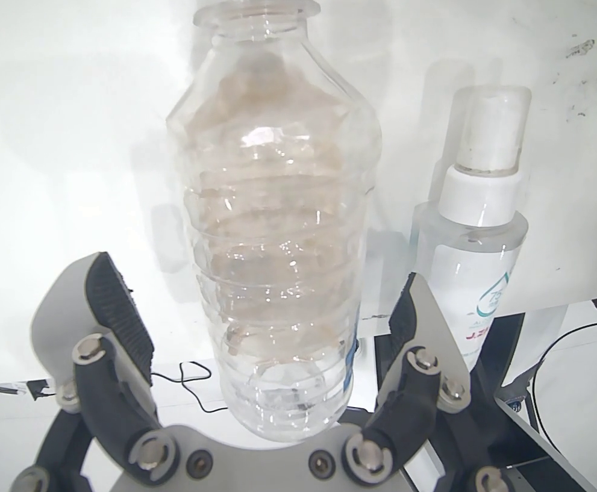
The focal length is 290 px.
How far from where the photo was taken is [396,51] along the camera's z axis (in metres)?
0.111

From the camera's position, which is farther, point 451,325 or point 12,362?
point 12,362

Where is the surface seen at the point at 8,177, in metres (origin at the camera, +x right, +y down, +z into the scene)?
(-0.129, -0.032, 0.111)

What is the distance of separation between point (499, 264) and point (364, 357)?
53.5 cm

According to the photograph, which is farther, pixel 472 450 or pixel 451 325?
pixel 451 325

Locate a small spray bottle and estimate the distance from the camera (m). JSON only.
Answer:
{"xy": [484, 212], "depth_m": 0.114}

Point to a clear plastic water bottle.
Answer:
(268, 182)

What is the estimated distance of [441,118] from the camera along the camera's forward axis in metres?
0.126

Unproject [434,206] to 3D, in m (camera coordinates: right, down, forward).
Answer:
(0.061, -0.018, 0.138)

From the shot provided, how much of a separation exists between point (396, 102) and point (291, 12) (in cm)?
6.8

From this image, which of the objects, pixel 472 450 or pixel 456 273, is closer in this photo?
pixel 472 450

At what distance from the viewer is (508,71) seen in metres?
0.119

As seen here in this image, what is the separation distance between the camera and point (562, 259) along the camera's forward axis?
0.175 metres

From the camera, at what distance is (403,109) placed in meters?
0.122

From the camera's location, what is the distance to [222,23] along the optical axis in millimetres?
66

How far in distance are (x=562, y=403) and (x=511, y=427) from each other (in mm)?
1485

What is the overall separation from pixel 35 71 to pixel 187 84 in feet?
0.187

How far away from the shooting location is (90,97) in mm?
102

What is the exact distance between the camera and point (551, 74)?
4.78 inches
